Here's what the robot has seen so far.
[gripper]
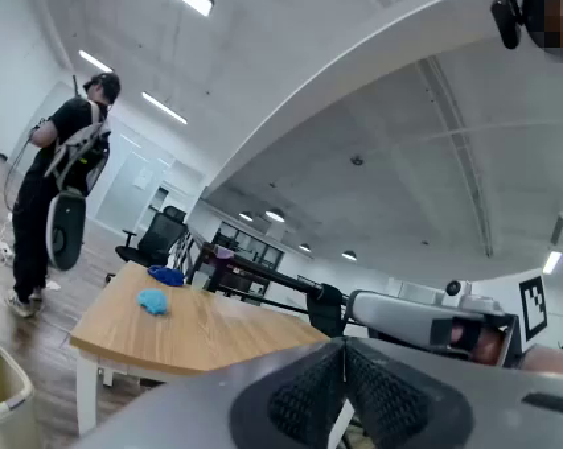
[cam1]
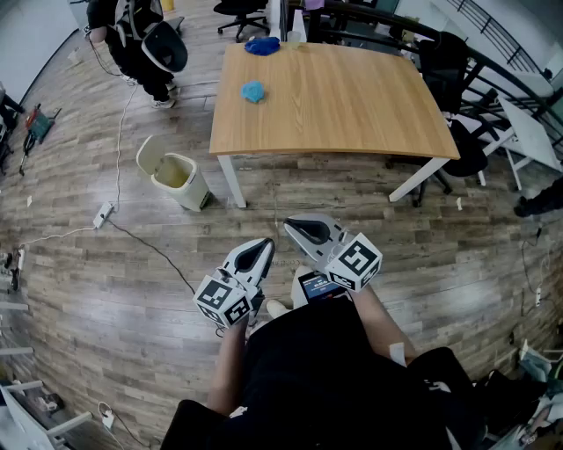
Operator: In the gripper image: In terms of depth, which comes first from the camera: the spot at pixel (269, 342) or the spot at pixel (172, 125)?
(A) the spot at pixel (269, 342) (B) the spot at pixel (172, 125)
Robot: A
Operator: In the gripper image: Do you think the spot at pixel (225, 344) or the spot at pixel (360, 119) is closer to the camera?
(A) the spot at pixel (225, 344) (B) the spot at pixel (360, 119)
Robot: A
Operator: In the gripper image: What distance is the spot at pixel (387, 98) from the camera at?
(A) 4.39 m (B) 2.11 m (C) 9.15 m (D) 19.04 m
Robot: B
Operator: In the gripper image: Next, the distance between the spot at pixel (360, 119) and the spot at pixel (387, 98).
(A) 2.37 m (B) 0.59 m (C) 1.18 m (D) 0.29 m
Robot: B
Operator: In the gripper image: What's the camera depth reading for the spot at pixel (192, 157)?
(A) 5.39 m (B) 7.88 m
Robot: A
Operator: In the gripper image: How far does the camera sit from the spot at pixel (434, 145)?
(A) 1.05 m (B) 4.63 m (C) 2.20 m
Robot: C
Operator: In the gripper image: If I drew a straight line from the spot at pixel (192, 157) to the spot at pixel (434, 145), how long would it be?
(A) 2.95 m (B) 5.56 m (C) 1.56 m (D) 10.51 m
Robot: B
